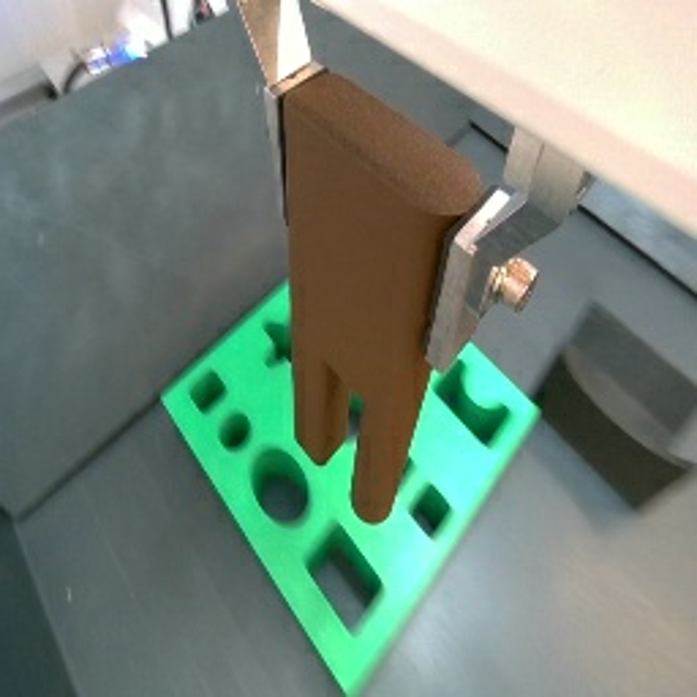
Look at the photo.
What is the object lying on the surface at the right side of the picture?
A dark block with a curved side
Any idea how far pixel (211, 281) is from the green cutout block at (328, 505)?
Approx. 0.223 metres.
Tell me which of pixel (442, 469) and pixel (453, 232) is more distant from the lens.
Pixel (442, 469).
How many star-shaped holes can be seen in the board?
One
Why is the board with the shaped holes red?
It isn't red; the board with the shaped holes is green.
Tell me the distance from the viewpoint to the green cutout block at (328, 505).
Approx. 0.336 metres.
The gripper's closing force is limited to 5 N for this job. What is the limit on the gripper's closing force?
The closing force is limited to 5 N.
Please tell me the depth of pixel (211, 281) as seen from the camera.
Approx. 0.449 metres.
